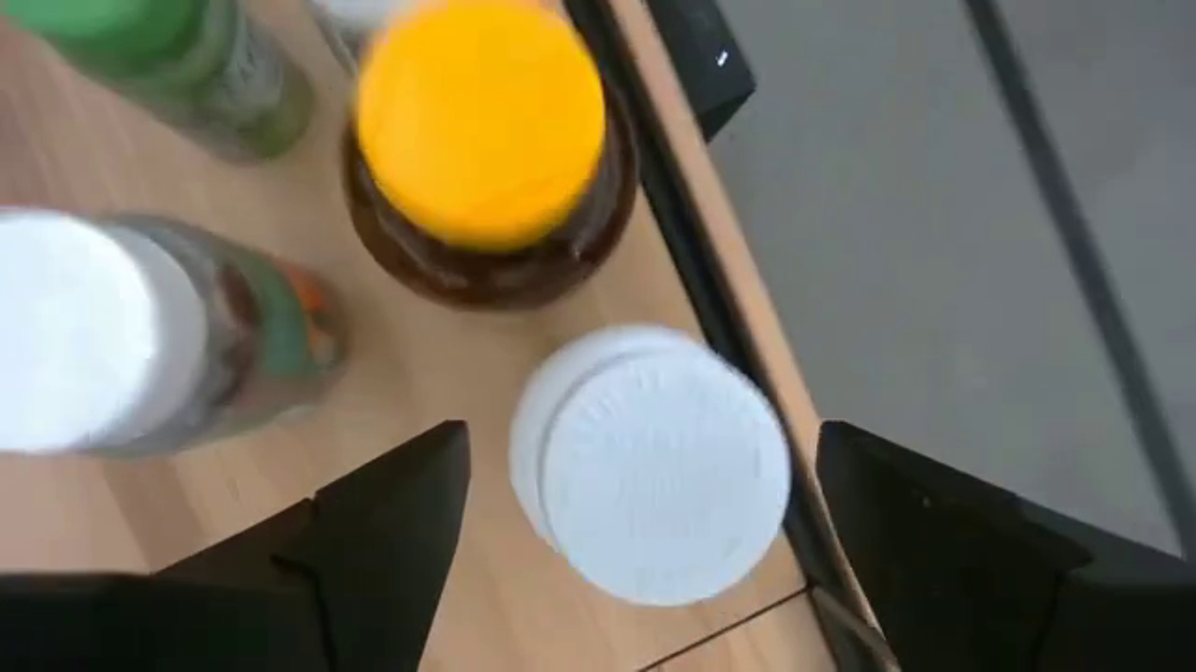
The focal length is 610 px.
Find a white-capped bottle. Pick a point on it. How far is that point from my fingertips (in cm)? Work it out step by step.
Where the fingertips would meet: pixel (651, 443), depth ≈ 10.9 cm
White-capped bottle: pixel (651, 465), depth ≈ 12.1 cm
Forward = object depth - fingertip depth = 12.1 - 10.9 = 1.2 cm
Right of the fingertips ≈ 0.1 cm
Down from the fingertips ≈ 0.7 cm
Straight-line distance = √(forward² + right² + down²) = √(1.2² + 0.1² + 0.7²) = 1.4 cm
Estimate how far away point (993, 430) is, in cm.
116.5
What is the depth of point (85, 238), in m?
0.125
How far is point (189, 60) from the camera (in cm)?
16.1
